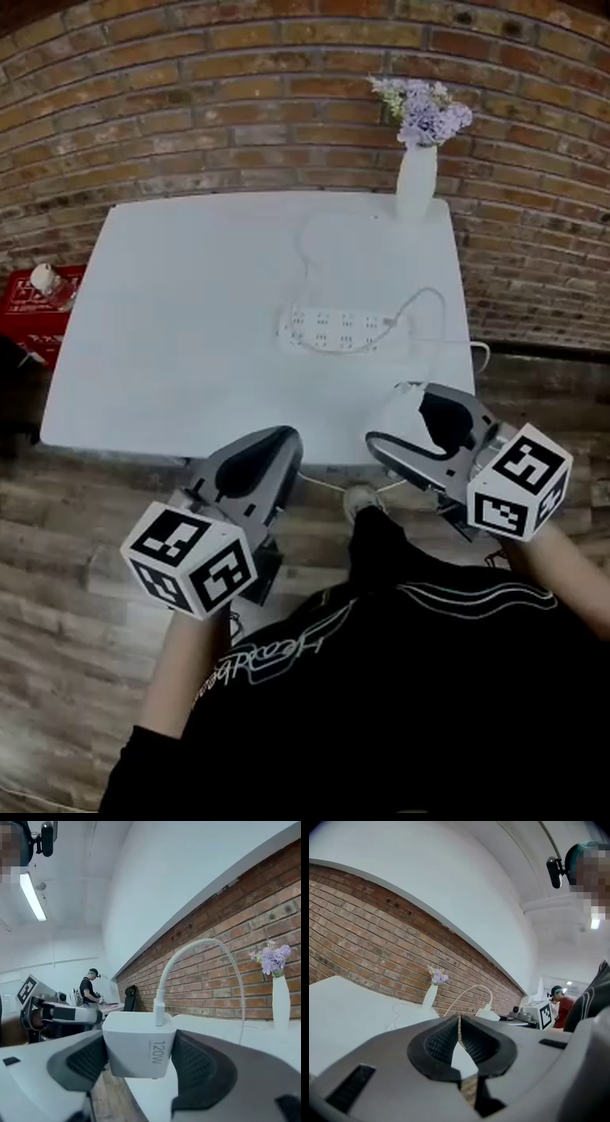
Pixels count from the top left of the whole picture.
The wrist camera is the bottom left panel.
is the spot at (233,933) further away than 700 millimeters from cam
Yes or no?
No.
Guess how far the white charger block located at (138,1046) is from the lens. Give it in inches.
Approximately 3 inches.
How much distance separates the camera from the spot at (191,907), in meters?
Approximately 0.61 meters.
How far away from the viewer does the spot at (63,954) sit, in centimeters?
Approximately 244 centimeters.
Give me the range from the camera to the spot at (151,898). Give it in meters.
Approximately 0.81 meters.
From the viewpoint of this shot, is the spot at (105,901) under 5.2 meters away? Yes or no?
Yes.
